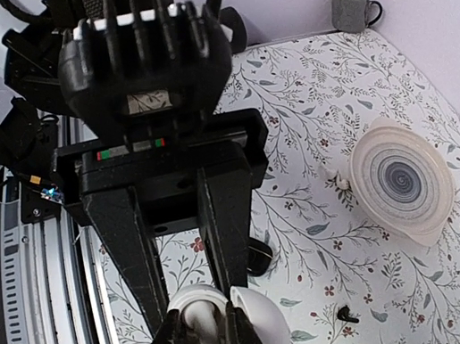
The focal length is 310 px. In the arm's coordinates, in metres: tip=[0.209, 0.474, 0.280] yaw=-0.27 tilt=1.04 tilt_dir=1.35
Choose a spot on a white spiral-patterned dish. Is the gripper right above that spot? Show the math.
White spiral-patterned dish: pixel (401, 180)
Spot straight below the gripper: (225, 338)
Error right in the image ≈ 0.278 m
Error up in the image ≈ 0.185 m
Image right, in the arm's axes = (cos(yaw), sin(yaw)) = (cos(-0.27), sin(-0.27)) = (0.964, -0.267)
Image up, in the arm's axes = (-sin(yaw), cos(yaw)) = (0.267, 0.964)
Move = error right × image right + error up × image up = 0.278 × (0.964, -0.267) + 0.185 × (0.267, 0.964) = (0.317, 0.104) m
Goal = tip + move = (0.209, 0.474) + (0.317, 0.104) = (0.526, 0.578) m
Distance to move = √(0.317² + 0.104²) = 0.334 m
Lined up (within 0.02 m)? 0.334 ≥ 0.02, so no
